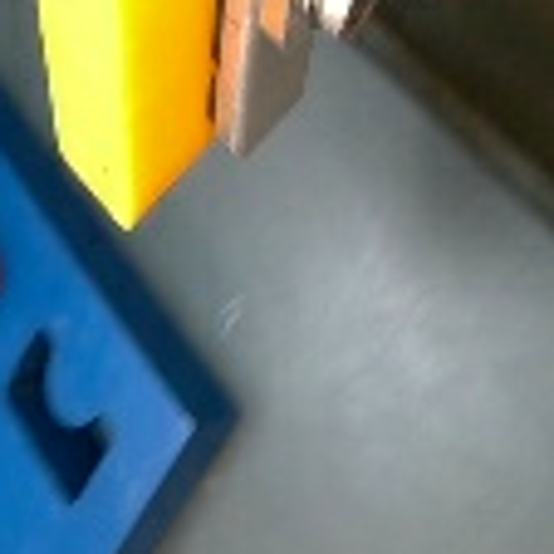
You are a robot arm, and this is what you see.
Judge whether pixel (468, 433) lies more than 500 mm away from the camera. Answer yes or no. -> no
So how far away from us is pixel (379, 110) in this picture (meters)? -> Roughly 0.322 m from the viewpoint.
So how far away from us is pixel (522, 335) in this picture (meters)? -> Maybe 0.303 m.
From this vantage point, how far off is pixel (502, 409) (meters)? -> 0.305 m, roughly.
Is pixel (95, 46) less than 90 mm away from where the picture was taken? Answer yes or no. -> no
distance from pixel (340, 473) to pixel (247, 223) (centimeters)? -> 8.8 cm or so.
